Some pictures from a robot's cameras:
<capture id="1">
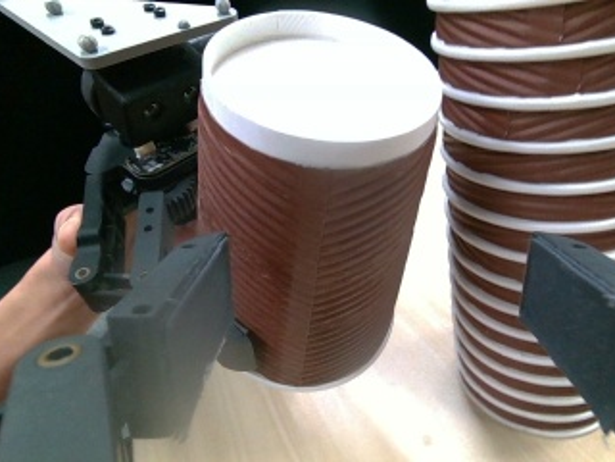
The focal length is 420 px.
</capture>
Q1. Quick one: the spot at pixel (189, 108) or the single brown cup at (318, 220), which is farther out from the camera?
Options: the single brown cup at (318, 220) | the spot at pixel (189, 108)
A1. the spot at pixel (189, 108)

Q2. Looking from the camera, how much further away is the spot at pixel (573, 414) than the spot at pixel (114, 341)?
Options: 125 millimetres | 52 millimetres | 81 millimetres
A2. 125 millimetres

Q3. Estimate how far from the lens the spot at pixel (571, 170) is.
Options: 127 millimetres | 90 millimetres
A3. 127 millimetres

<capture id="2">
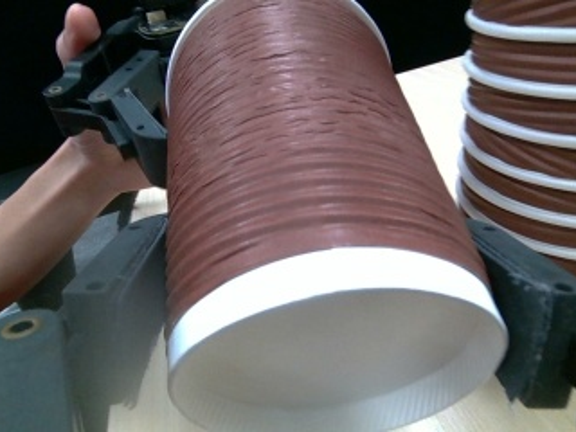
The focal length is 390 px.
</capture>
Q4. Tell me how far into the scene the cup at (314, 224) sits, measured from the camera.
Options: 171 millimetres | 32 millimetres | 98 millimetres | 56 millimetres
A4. 56 millimetres

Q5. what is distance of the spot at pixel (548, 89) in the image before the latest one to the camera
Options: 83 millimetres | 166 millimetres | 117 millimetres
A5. 117 millimetres

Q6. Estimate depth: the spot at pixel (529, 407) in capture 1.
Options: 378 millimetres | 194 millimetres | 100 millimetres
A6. 194 millimetres

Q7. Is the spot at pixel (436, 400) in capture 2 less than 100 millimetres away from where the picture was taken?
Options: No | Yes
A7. Yes

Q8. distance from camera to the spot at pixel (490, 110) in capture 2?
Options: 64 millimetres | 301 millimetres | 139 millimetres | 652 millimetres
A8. 139 millimetres

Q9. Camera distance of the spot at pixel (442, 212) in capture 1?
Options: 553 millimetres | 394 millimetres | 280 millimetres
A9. 394 millimetres

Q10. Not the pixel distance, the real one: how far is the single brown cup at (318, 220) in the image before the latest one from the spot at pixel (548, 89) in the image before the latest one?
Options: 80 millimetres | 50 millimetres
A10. 80 millimetres

